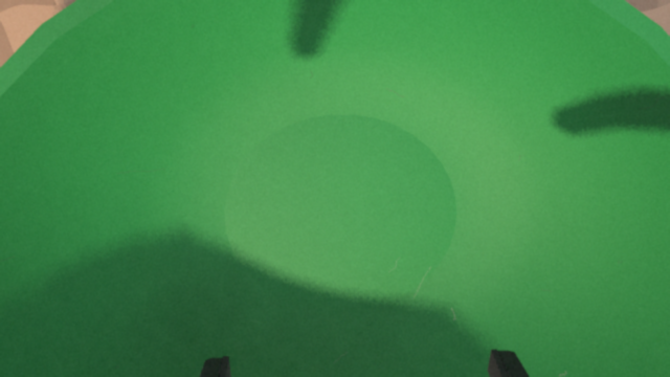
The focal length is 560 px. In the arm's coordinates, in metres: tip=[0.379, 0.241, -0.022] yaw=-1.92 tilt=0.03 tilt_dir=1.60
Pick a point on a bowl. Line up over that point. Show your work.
Bowl: at (336, 190)
Where the gripper would land: (350, 228)
Error right in the image ≈ -0.005 m
Error up in the image ≈ 0.014 m
Image right, in the arm's axes = (cos(yaw), sin(yaw)) = (cos(-1.92), sin(-1.92)) = (-0.342, -0.940)
Image up, in the arm's axes = (-sin(yaw), cos(yaw)) = (0.940, -0.342)
Move = error right * image right + error up * image up = -0.005 * (-0.342, -0.940) + 0.014 * (0.940, -0.342) = (0.015, 0.000) m
New position = tip + move = (0.379, 0.241) + (0.015, 0.000) = (0.394, 0.241) m
Length of the move = sqrt(0.015^2 + 0.000^2) = 0.015 m
Lined up already (within 0.02 m)? 0.015 < 0.02, so yes
